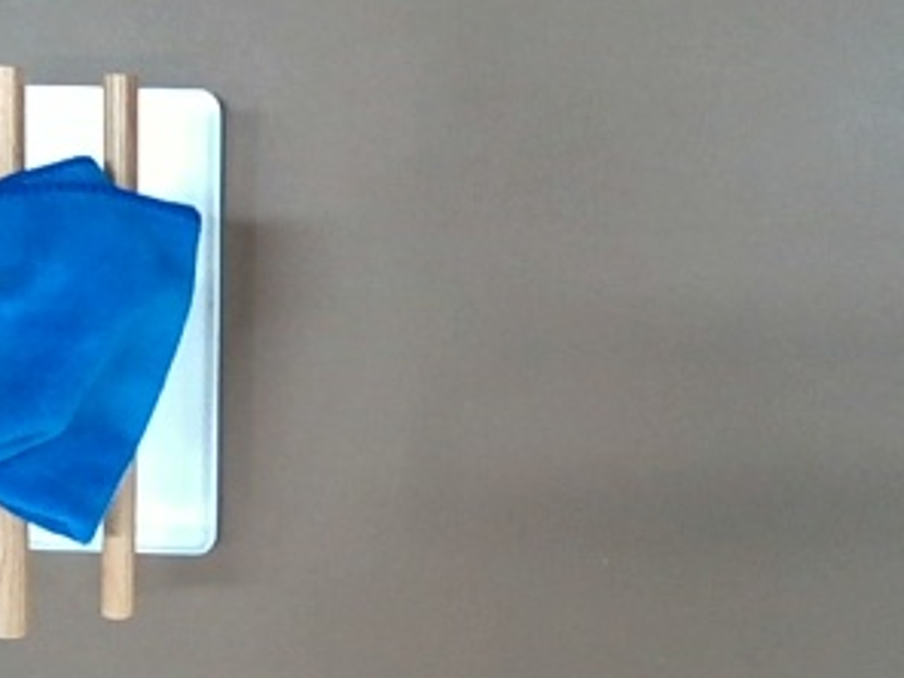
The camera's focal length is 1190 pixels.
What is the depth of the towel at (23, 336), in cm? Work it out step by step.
Physical span ≈ 13.7 cm
Edge pixels: (1, 503), (47, 167)
Span in pixels = √((47 − 1)² + (503 − 167)²) = 339 px
Distance = focal length × physical span ÷ span in pixels = 1190 × 13.7 ÷ 339 = 48.1 cm
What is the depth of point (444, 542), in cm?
63.6
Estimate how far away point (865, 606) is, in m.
0.641
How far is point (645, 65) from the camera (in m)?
0.602
